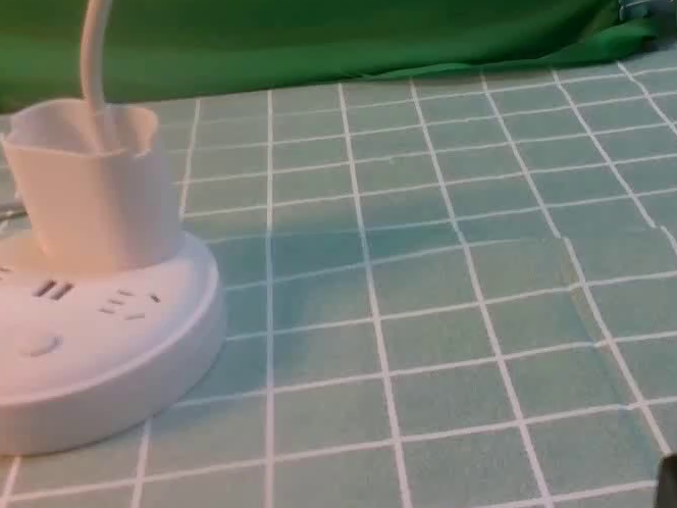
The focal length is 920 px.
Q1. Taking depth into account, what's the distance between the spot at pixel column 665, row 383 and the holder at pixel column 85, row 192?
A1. Approximately 0.248 metres

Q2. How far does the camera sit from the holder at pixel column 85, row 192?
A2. Approximately 0.393 metres

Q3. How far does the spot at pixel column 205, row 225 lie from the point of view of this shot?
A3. Approximately 0.498 metres

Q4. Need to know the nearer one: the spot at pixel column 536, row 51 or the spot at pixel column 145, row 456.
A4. The spot at pixel column 145, row 456

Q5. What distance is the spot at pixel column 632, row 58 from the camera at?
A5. Approximately 0.626 metres

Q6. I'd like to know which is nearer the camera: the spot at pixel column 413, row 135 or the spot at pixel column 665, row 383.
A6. The spot at pixel column 665, row 383

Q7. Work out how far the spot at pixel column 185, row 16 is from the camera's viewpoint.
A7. Approximately 0.625 metres

